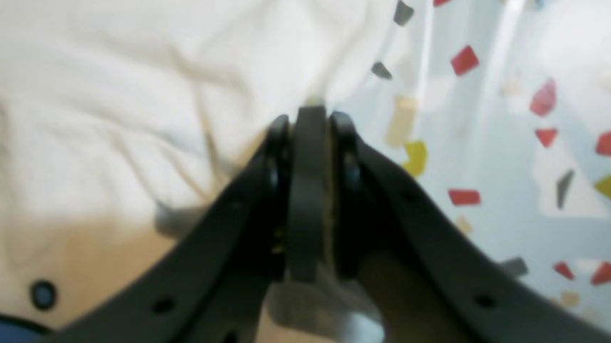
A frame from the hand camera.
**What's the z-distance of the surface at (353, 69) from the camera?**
5.0 in.

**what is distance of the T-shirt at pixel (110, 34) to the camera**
5.4 in.

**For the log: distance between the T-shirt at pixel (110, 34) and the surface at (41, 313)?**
4.1 in.

